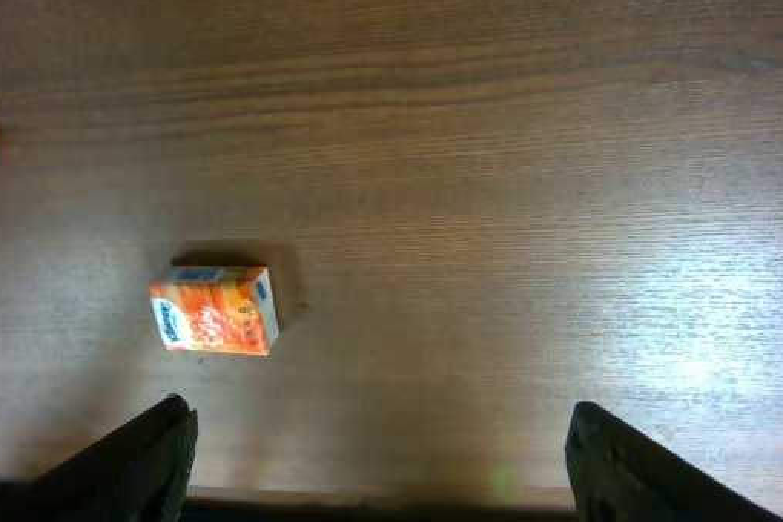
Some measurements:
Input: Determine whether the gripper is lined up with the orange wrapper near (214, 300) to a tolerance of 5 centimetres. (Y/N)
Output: N.
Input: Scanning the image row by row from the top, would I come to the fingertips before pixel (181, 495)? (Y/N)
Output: Y.
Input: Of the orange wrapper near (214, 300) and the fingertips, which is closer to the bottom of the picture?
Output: The fingertips.
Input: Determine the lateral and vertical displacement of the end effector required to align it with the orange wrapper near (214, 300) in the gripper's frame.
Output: Left by 0.101 metres, down by 0.086 metres.
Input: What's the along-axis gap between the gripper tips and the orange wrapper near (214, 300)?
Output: 0.190 metres.
